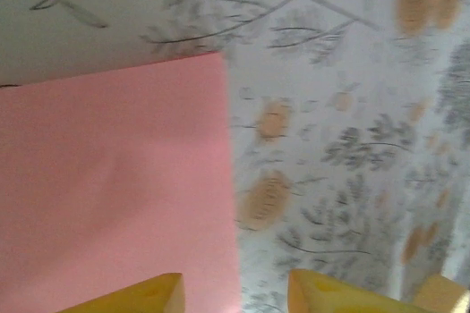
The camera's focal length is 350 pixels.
### Looking at the gripper, is the pink paper @ (87,184) off to its left or its right?
From the hand's current position, the pink paper @ (87,184) is to the left.

### How far above or below the gripper's pointing line does the pink paper @ (87,184) sit in the in-hand camera, in millimeters?
In the tool frame, the up-or-down offset from the tool line to the pink paper @ (87,184) is 21 mm up.

### How far forward of the tool tip is the pink paper @ (87,184), along the tool axis, in millimeters?
Along the tool axis, the pink paper @ (87,184) sits beyond the tool tip by 19 mm.

